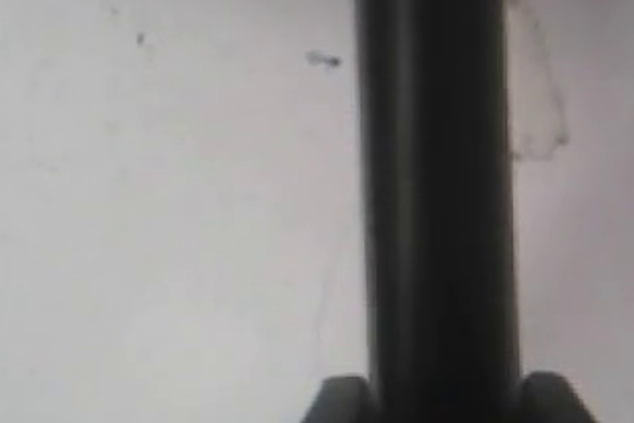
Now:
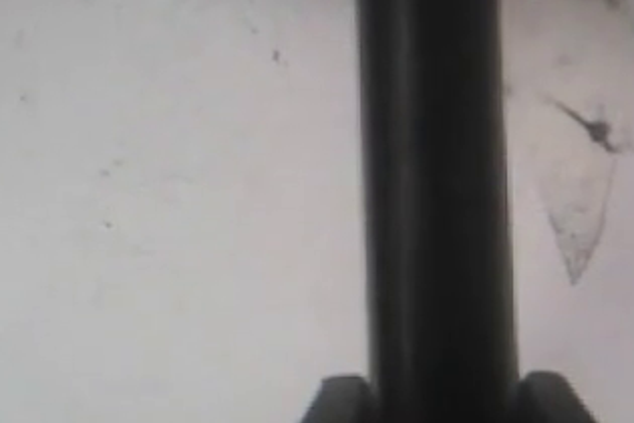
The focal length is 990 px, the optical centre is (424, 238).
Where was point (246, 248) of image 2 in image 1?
[119, 243]
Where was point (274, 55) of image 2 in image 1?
[138, 39]
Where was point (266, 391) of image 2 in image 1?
[149, 385]
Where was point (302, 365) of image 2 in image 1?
[186, 361]
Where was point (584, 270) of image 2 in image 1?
hidden
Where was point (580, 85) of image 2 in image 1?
hidden
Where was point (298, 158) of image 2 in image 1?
[171, 151]
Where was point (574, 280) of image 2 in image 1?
hidden
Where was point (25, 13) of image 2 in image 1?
out of view
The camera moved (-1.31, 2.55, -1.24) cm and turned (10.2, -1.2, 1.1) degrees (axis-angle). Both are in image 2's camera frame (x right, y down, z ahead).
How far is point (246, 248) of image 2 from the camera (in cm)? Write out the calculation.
In image 1: (119, 243)
Lens distortion: small
With the camera's turn undone = (119, 243) rotated by (-10.2, 1.2, -1.1) degrees = (138, 426)
Parallax in y = 426 - 248 = 178 px
Pixels from centre = 426 - 238 = 188 px
Depth = (focal length * move down - pixels from centre * move ahead) / parallax = (990 * 2.55 - 188 * (-1.24)) / 178 = (2524.5 - (-233.12)) / 178 = 2757.62 / 178 = 15.5 cm
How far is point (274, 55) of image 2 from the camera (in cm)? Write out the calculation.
In image 1: (138, 39)
Lens distortion: small
With the camera's turn undone = (138, 39) rotated by (-10.2, 1.2, -1.1) degrees = (164, 224)
Parallax in y = 224 - 55 = 169 px
Pixels from centre = 224 - 238 = -14 px
Depth = (focal length * move down - pixels from centre * move ahead) / parallax = (990 * 2.55 - (-14) * (-1.24)) / 169 = (2524.5 - 17.36) / 169 = 2507.14 / 169 = 14.8 cm
